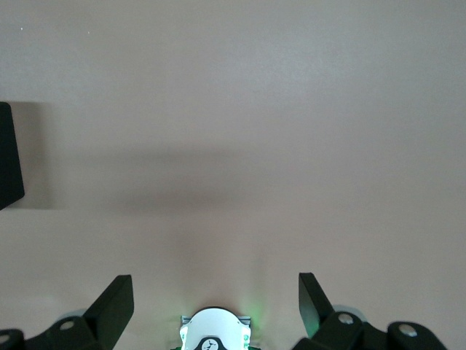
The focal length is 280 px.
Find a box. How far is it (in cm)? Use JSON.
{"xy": [9, 157], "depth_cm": 61.0}
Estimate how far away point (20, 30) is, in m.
0.576
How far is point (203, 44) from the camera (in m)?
0.574
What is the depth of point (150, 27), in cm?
56.8
